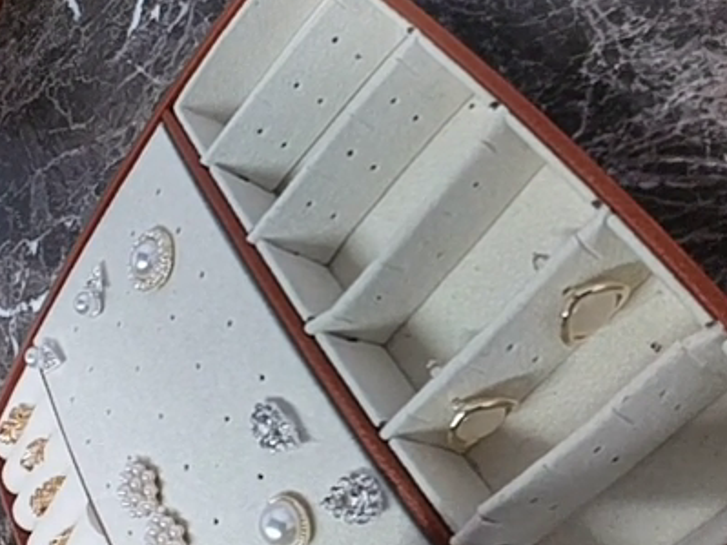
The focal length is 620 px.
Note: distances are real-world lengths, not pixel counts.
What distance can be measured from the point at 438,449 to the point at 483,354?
0.02 meters

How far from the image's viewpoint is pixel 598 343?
10.2 centimetres

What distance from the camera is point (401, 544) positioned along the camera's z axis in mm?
100

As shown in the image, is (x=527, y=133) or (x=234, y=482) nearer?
(x=527, y=133)

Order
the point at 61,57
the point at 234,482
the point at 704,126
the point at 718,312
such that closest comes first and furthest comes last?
1. the point at 718,312
2. the point at 704,126
3. the point at 234,482
4. the point at 61,57

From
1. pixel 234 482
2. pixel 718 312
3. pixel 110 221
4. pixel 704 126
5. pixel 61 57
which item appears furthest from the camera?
pixel 61 57

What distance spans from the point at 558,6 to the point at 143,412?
133 mm

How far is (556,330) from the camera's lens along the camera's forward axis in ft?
0.33

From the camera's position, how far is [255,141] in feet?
0.46

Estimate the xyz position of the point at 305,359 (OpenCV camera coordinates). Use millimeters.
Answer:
(-11, 16, 116)

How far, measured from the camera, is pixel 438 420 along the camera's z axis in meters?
0.11

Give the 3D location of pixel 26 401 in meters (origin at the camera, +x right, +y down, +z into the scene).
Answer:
(-0.114, 0.043, 0.187)

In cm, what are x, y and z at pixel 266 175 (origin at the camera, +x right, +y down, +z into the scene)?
(-2.3, -2.3, 14.5)

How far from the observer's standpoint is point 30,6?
0.28 meters

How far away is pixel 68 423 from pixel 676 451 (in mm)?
157

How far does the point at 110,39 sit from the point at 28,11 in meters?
0.12

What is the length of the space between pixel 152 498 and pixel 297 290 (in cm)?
6.4

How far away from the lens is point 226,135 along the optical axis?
0.447 feet

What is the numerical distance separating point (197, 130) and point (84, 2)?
0.15 metres

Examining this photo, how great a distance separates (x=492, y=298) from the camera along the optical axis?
4.52 inches

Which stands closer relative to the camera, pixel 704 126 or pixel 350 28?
pixel 704 126

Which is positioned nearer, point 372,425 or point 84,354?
point 372,425

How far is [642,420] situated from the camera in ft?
0.29
